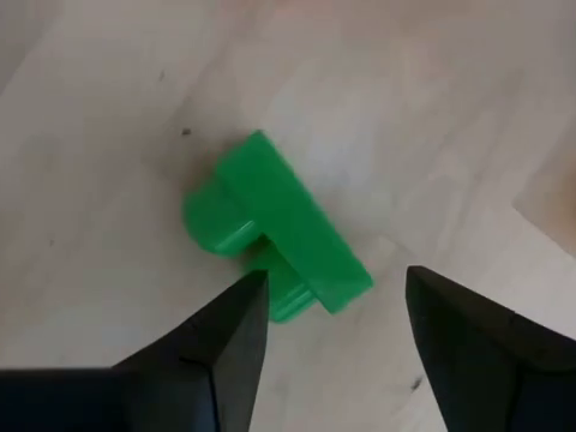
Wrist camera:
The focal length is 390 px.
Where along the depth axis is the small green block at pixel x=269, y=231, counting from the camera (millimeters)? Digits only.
117
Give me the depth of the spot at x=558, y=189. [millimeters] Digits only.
178
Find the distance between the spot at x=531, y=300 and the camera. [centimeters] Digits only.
18.2
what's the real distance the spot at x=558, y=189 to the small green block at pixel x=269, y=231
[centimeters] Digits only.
14.7
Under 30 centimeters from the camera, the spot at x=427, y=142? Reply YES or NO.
YES
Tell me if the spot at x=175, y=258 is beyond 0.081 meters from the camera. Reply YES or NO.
YES
